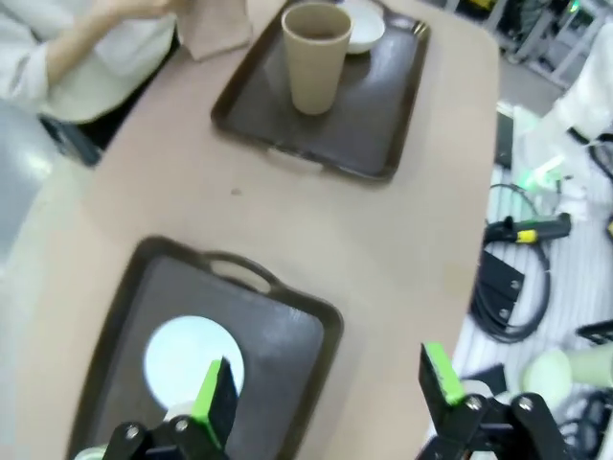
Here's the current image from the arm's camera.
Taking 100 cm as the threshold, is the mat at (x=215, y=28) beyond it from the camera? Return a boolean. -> False
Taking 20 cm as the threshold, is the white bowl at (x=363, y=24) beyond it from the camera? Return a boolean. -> True
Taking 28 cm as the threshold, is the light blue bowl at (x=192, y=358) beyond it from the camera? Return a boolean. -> True
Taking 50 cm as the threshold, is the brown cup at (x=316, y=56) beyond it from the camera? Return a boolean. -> False
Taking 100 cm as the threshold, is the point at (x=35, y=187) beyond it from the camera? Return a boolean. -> True
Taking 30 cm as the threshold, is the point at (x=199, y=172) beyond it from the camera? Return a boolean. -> True
